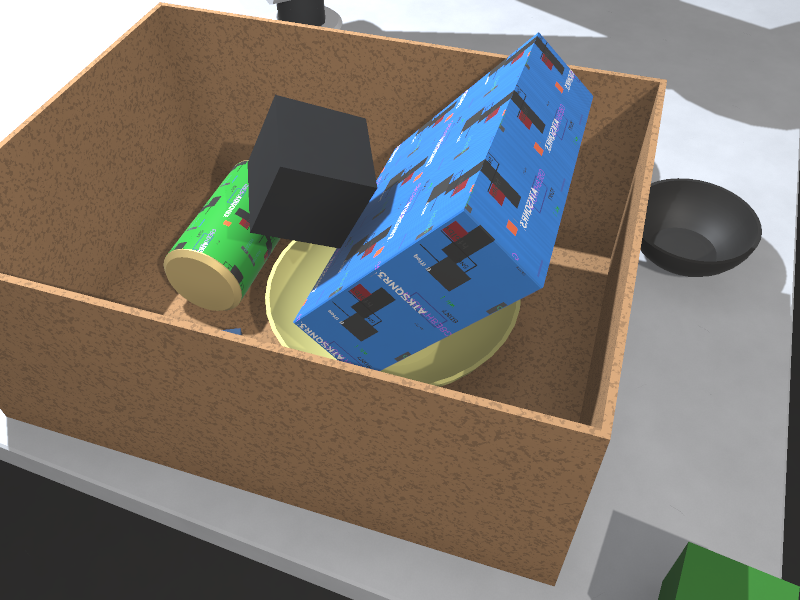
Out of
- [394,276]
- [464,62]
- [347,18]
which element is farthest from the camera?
[347,18]

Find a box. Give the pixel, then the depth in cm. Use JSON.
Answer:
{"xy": [456, 216], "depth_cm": 35.7}

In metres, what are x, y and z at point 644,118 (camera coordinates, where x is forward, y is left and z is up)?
(0.530, -0.177, 0.131)

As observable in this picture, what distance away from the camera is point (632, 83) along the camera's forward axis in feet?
1.68

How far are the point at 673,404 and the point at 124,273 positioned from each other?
453 mm

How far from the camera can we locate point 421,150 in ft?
1.68

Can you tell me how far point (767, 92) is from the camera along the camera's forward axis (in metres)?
0.80

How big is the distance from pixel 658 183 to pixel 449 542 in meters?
0.37

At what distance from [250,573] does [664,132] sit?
108.5 centimetres

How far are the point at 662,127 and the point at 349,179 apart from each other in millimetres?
449

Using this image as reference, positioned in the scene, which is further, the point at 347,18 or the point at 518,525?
the point at 347,18

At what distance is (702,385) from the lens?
54.3 cm

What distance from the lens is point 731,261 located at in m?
0.57

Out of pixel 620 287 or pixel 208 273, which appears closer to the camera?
pixel 620 287

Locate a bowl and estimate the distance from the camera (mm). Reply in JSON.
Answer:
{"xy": [698, 228], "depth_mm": 646}

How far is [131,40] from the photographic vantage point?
566 millimetres

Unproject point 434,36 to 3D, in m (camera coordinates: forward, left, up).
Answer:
(0.888, -0.042, 0.319)

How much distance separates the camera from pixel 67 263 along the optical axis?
1.814ft

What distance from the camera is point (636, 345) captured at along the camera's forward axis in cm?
56.8
